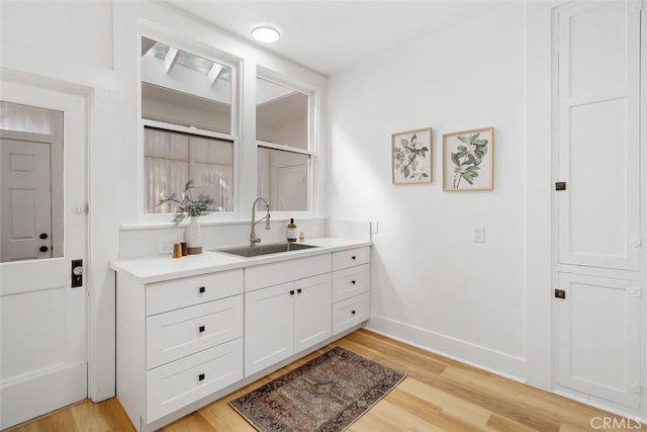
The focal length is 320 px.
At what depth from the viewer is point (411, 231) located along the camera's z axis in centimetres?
280

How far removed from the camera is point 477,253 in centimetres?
244

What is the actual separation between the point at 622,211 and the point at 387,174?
1645 mm

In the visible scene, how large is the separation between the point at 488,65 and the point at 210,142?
227 centimetres

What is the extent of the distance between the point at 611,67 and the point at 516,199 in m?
0.92

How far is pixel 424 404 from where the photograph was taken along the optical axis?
6.45ft

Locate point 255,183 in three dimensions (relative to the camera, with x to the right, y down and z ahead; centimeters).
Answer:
(-62, -29, 287)

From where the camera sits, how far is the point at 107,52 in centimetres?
204

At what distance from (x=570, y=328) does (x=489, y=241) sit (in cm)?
72

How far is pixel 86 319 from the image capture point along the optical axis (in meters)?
2.04

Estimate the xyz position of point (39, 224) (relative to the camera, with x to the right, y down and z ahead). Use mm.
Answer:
(-1685, 48, 1874)

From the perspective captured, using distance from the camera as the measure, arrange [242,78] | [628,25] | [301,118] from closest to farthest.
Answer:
[628,25], [242,78], [301,118]

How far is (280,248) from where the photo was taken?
2.95m

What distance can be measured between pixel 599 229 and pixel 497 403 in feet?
4.06

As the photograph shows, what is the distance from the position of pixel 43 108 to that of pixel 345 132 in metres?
2.40

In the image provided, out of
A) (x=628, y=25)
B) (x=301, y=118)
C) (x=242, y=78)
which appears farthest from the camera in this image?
(x=301, y=118)

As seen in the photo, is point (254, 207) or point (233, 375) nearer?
point (233, 375)

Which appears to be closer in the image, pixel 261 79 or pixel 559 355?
pixel 559 355

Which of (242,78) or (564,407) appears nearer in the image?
(564,407)

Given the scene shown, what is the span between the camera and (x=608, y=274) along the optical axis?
1.90 meters

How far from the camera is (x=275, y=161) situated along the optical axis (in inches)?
124

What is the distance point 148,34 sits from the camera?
2266mm

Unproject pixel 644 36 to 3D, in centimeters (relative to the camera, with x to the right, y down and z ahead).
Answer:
(180, -100, 177)
